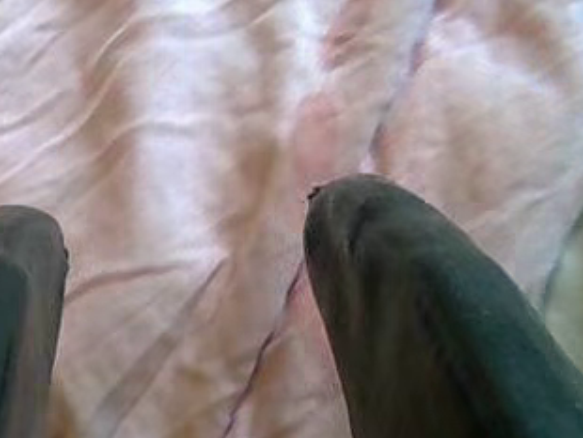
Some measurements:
(1) Report the depth value at the spot at (529, 226).
Solution: About 0.16 m
(2) Estimate depth: the spot at (580, 91).
Solution: About 0.17 m
(3) How far does the camera sit from the spot at (568, 185)?
Solution: About 0.16 m
(4) the depth at the spot at (474, 388)?
Solution: About 0.06 m
(5) If you measured from the camera, would the spot at (456, 305) or the spot at (407, 123) be closer?
Solution: The spot at (456, 305)
